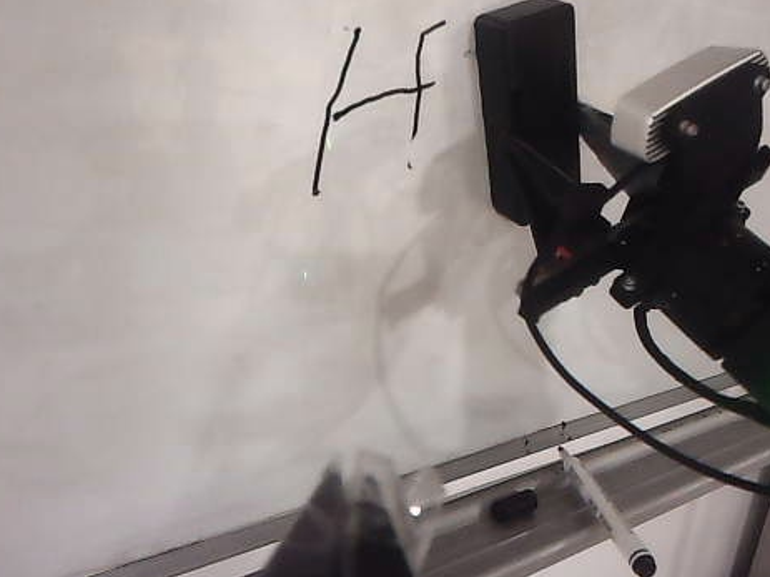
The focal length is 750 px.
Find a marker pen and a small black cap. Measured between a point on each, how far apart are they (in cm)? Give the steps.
Marker pen: pixel (607, 511), depth ≈ 51.8 cm
Small black cap: pixel (514, 506), depth ≈ 54.0 cm
Gap in the image plane ≈ 6.1 cm
Depth gap = 54.0 − 51.8 = 2.2 cm
Distance = √(gap in the image plane² + depth gap²) = √(6.1² + 2.2²) = 6.5 cm
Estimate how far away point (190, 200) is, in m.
0.354
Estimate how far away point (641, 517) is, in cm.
56.2
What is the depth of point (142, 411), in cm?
38.3
